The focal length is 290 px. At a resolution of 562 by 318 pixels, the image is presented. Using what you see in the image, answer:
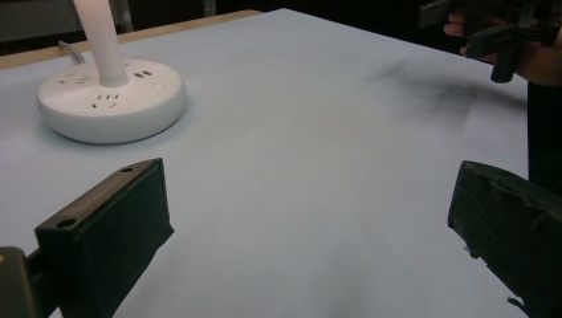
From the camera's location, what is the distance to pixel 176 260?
16.1cm

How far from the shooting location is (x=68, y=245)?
0.188 feet

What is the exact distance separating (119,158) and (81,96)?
0.06 metres

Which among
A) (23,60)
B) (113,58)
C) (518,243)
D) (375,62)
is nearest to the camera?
(518,243)

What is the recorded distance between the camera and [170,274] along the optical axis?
15.4 cm

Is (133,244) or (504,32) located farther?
(504,32)

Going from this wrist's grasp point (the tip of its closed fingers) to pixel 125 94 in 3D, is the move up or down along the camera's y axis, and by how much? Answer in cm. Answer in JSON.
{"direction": "up", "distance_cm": 6.0}

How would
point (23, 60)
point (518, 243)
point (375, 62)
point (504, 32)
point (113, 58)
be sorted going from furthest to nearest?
1. point (375, 62)
2. point (23, 60)
3. point (504, 32)
4. point (113, 58)
5. point (518, 243)

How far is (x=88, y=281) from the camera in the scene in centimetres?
6.0

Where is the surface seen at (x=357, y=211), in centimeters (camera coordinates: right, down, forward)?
(5.5, 3.8, 20.5)

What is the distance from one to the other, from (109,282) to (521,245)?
0.10 meters

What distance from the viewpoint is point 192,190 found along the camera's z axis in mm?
203

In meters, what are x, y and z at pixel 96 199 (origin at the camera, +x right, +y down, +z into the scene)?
(-0.043, 0.010, 0.067)

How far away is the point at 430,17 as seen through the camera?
0.35m

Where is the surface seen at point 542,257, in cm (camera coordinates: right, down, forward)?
(5.7, 2.2, 6.2)

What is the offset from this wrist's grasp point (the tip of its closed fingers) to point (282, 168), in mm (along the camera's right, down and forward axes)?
(-8, 2, 119)

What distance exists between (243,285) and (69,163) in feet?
0.52

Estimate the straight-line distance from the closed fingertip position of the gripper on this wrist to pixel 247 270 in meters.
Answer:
0.08

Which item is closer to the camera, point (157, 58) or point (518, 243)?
point (518, 243)

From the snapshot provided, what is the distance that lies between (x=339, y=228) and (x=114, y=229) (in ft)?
0.49

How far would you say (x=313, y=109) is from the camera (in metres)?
0.31

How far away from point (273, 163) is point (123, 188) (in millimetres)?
167

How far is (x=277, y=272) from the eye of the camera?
16.2cm

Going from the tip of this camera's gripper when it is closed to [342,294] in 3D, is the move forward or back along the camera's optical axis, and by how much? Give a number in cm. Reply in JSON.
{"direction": "forward", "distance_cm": 4.4}

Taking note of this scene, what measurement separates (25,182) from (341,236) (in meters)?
0.21

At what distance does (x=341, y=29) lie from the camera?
0.59 m
